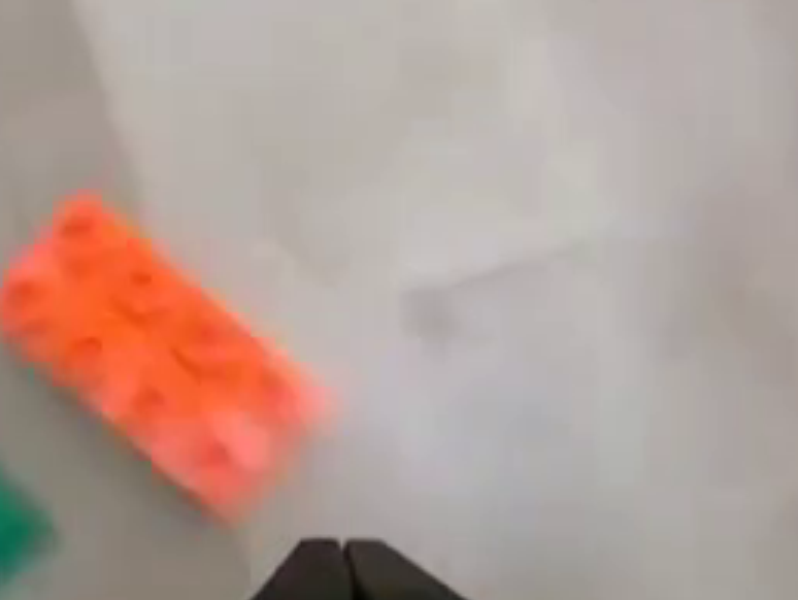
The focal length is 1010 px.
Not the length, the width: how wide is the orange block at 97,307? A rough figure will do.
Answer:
about 0.03 metres
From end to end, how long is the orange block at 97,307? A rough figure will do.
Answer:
about 0.07 metres
